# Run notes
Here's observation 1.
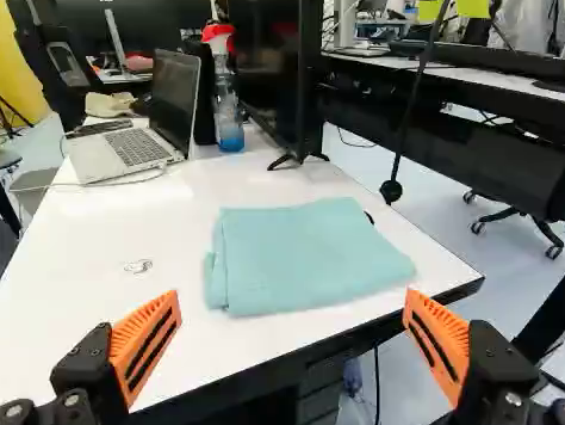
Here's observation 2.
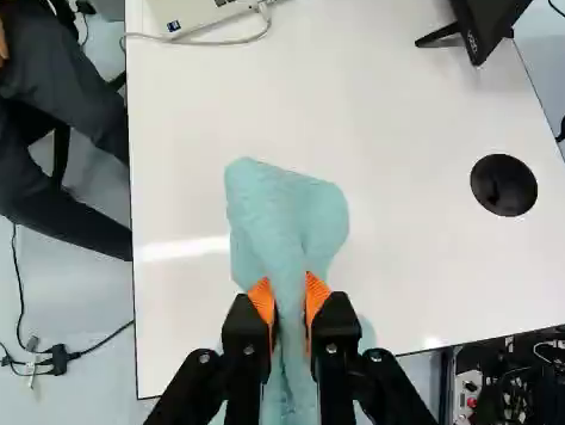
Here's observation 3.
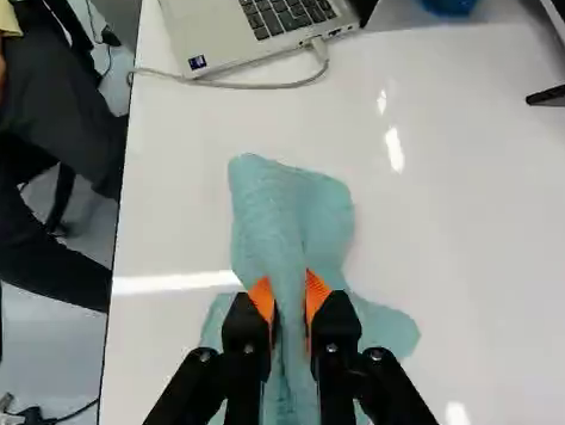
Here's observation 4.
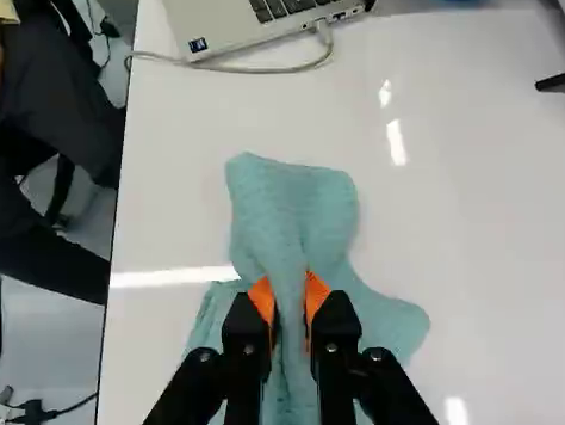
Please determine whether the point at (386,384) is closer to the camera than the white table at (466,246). yes
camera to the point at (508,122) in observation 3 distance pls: 30.9 centimeters
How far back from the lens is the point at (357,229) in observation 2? 36.7 centimeters
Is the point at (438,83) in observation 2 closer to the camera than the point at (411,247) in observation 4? no
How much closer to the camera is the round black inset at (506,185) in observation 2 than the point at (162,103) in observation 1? 44.9 centimeters
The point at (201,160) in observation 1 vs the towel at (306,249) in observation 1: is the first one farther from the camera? yes
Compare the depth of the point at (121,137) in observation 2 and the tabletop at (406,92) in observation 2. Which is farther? the point at (121,137) in observation 2
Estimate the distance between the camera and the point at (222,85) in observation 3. 33.6 centimeters
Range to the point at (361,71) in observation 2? 44.1 centimeters
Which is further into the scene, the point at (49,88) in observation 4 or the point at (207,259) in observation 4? the point at (49,88) in observation 4
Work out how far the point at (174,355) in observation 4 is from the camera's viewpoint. 21.6 centimeters
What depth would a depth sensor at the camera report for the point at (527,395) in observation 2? 79.4 centimeters
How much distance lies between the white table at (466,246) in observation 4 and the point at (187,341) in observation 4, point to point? 24.8 centimeters
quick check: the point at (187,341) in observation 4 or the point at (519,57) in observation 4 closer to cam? the point at (187,341) in observation 4
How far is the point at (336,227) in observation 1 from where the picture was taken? 44.5 centimeters
